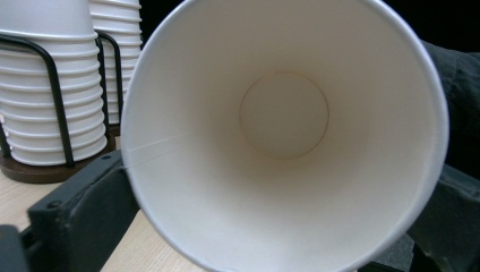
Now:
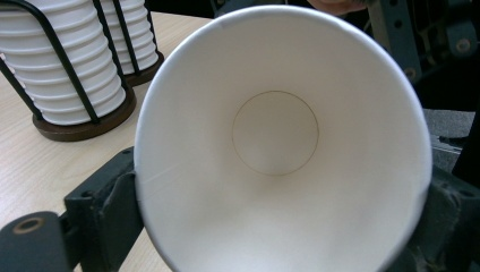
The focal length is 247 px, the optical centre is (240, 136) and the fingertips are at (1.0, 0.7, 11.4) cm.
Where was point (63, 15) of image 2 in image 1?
[69, 62]
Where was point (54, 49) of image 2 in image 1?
[52, 89]
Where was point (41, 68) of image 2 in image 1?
[30, 105]
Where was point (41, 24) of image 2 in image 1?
[47, 66]
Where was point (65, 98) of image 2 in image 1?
[45, 137]
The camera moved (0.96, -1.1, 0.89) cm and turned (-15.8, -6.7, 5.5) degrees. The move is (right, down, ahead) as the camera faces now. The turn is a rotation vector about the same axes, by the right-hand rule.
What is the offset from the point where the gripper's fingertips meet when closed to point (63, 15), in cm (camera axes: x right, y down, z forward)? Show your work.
In image 1: (69, 62)
Lens distortion: small
Without the rotation = (69, 62) rotated by (15.8, 6.7, -5.5) degrees = (82, 6)
Disparity in x = 82 − 63 = 19 px
Pixels from centre = 82 − 240 = -158 px
Depth = (focal length × move right − pixels from centre × move ahead) ÷ disparity = (247 × 0.96 − (-158) × 0.89) ÷ 19 = (237.12 − (-140.62)) ÷ 19 = 377.74 ÷ 19 = 19.9 cm
Right of the camera ≈ -14.4 cm
Down from the camera ≈ -9.9 cm
Offset = (right, down, depth) − fingertips = (-14.4, -9.9, 19.9) − (1.0, 0.7, 11.4) = (-15.4, -10.6, 8.5) cm
Between the fingers? no
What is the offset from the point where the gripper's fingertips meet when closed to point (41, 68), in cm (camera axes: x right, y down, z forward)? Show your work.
In image 1: (30, 105)
Lens distortion: small
Without the rotation = (30, 105) rotated by (15.8, 6.7, -5.5) degrees = (60, 57)
Disparity in x = 60 − 41 = 19 px
Pixels from centre = 60 − 240 = -180 px
Depth = (focal length × move right − pixels from centre × move ahead) ÷ disparity = (247 × 0.96 − (-180) × 0.89) ÷ 19 = (237.12 − (-160.2)) ÷ 19 = 397.32 ÷ 19 = 20.9 cm
Right of the camera ≈ -17.1 cm
Down from the camera ≈ -5.8 cm
Offset = (right, down, depth) − fingertips = (-17.1, -5.8, 20.9) − (1.0, 0.7, 11.4) = (-18.1, -6.5, 9.5) cm
Between the fingers? no
